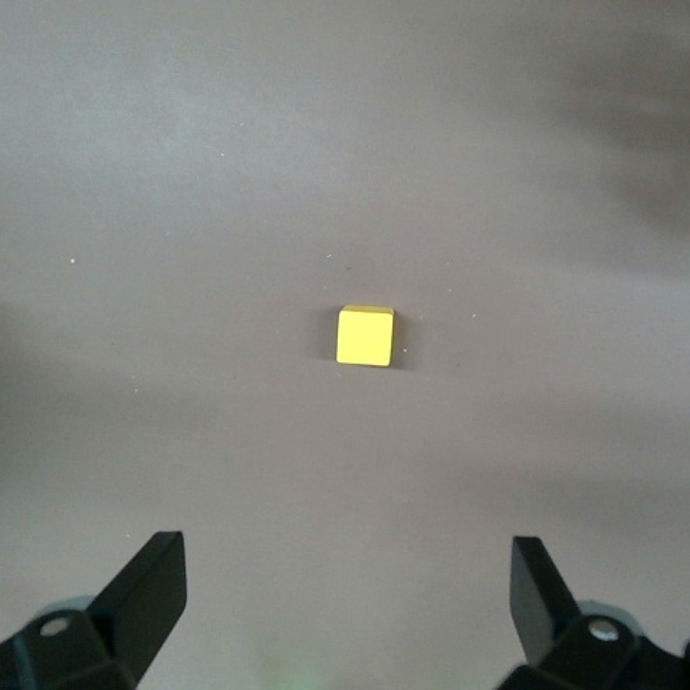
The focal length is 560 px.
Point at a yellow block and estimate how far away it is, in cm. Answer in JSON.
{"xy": [365, 327], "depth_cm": 51.4}
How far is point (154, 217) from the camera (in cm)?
55.2
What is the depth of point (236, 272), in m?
0.559
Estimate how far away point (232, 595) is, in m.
0.630
